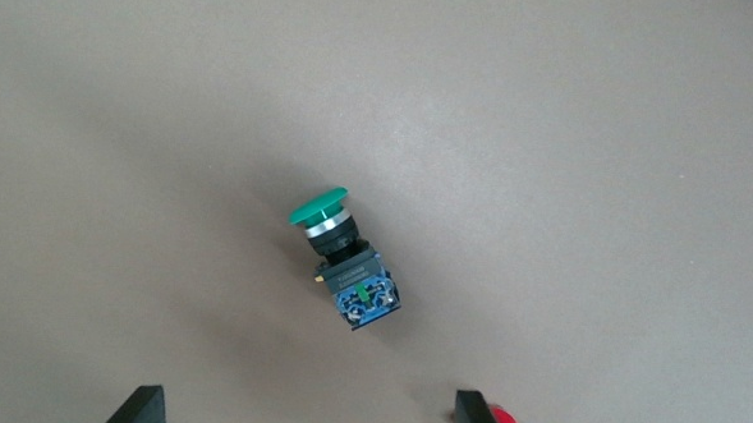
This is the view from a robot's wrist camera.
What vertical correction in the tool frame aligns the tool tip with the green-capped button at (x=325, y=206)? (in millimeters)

Up: 55 mm.

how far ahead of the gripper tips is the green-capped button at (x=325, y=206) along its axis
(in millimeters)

Around 119 mm.

